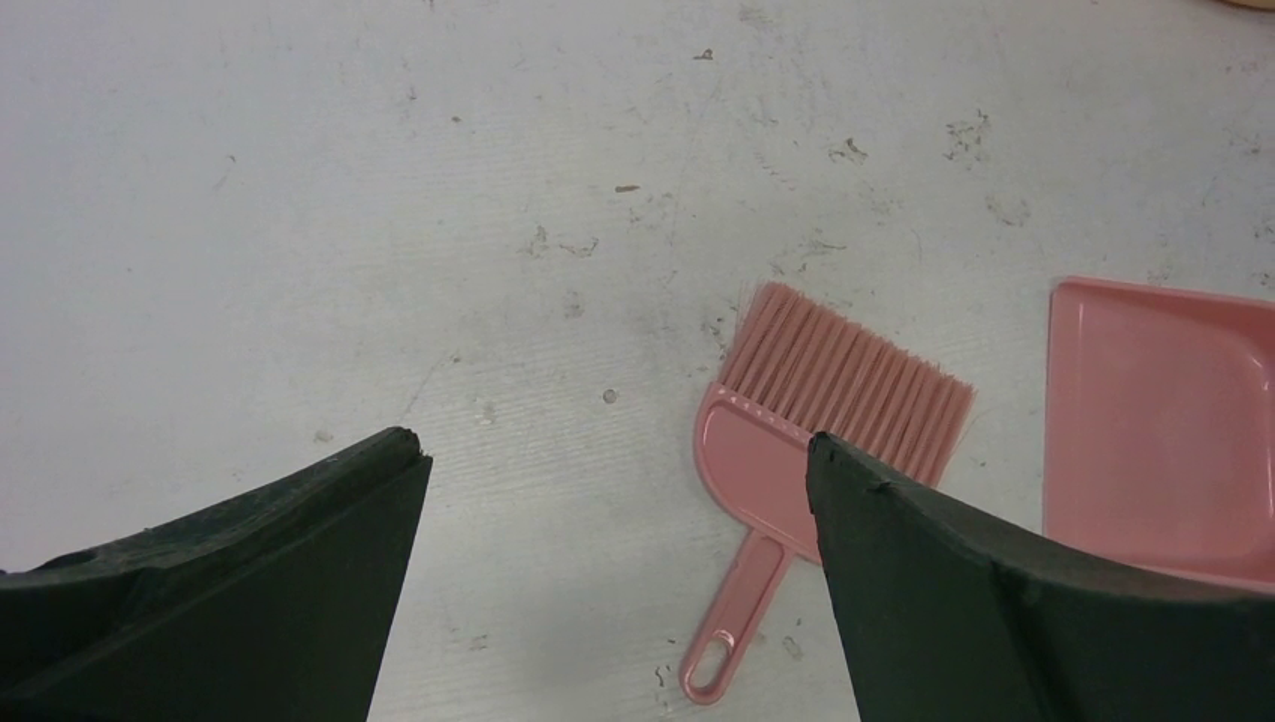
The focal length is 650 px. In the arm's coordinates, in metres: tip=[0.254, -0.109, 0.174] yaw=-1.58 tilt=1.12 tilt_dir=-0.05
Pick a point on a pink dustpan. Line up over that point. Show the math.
Pink dustpan: pixel (1161, 354)
Where the gripper would land: (599, 484)
Offset right in the picture ≈ 0.294 m
Offset up in the picture ≈ 0.069 m
Picture right, in the arm's axes = (cos(yaw), sin(yaw)) = (cos(-1.58), sin(-1.58)) = (-0.009, -1.000)
Picture up, in the arm's axes = (-sin(yaw), cos(yaw)) = (1.000, -0.009)
Move = offset right · picture right + offset up · picture up = 0.294 · (-0.009, -1.000) + 0.069 · (1.000, -0.009) = (0.066, -0.295) m
Goal = tip + move = (0.254, -0.109) + (0.066, -0.295) = (0.320, -0.404) m
Length of the move = √(0.066² + (-0.295)²) = 0.302 m
Lined up already (within 0.02 m)? 0.302 ≥ 0.02, so no
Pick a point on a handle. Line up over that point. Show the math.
Handle: pixel (763, 557)
Where the gripper would land: (599, 484)
Offset right in the picture ≈ 0.077 m
Offset up in the picture ≈ -0.033 m
Picture right, in the arm's axes = (cos(yaw), sin(yaw)) = (cos(-1.58), sin(-1.58)) = (-0.009, -1.000)
Picture up, in the arm's axes = (-sin(yaw), cos(yaw)) = (1.000, -0.009)
Move = offset right · picture right + offset up · picture up = 0.077 · (-0.009, -1.000) + (-0.033) · (1.000, -0.009) = (-0.034, -0.077) m
Goal = tip + move = (0.254, -0.109) + (-0.034, -0.077) = (0.220, -0.186) m
Length of the move = √((-0.034)² + (-0.077)²) = 0.084 m
Lined up already (within 0.02 m)? 0.084 ≥ 0.02, so no
